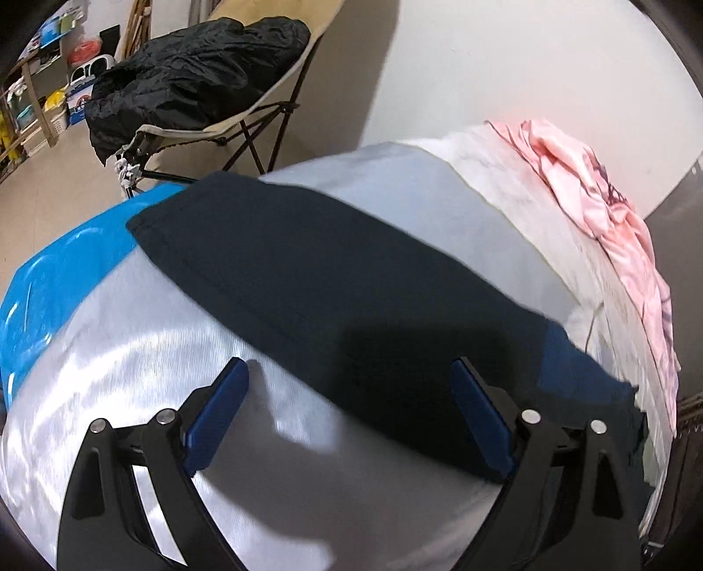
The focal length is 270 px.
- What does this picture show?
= A two-fingered gripper is held over a dark piece of fabric on a shiny silvery cover, with a pink cloth to the right and a folding chair holding a black bundle behind.
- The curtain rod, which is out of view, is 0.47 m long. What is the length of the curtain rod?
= The curtain rod is 0.47 m long.
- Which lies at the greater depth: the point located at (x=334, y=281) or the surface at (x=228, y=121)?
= surface at (x=228, y=121)
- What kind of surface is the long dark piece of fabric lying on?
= A shiny, pale silvery cloth
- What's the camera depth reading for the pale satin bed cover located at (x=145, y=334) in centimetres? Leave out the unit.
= 11.0
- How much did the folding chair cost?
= Can't tell from the photo
